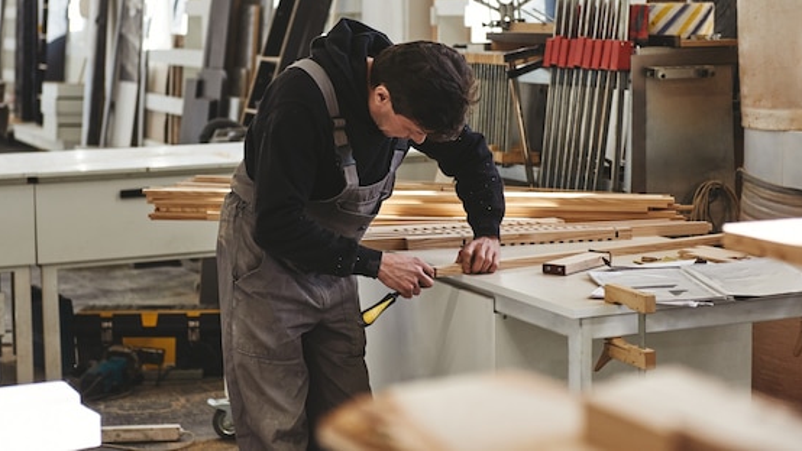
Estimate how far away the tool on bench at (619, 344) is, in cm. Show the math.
Edge pixels: (625, 287), (625, 363)
Real size ≈ 17.2 cm
Apparent size = 363 − 287 = 76 px
Focal length ≈ 1280 px
Depth = focal length × real size ÷ apparent size = 1280 × 17.2 ÷ 76 = 289.7 cm
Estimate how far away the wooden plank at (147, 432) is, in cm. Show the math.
Edge pixels: (101, 435), (183, 432)
Real size ≈ 29.7 cm
Apparent size = √((183 − 101)² + (435 − 432)²) = 82 px
Depth = focal length × real size ÷ apparent size = 1280 × 29.7 ÷ 82 = 463.6 cm
